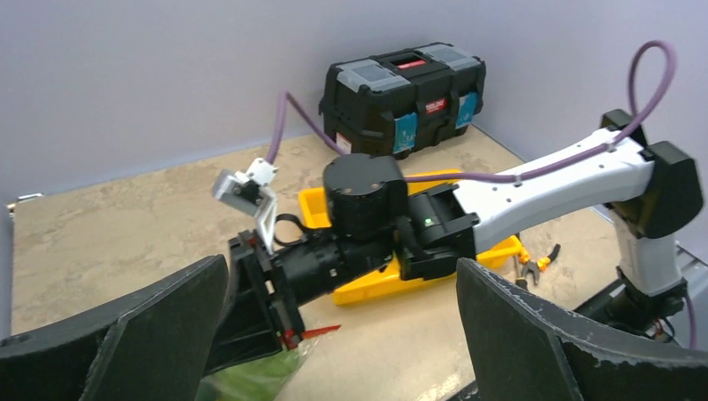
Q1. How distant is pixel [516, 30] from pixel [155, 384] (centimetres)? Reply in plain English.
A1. Looks like 112.5 cm.

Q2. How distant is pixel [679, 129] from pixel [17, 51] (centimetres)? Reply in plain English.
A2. Looks like 122.1 cm.

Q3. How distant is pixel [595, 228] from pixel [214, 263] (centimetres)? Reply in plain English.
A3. Looks like 92.9 cm.

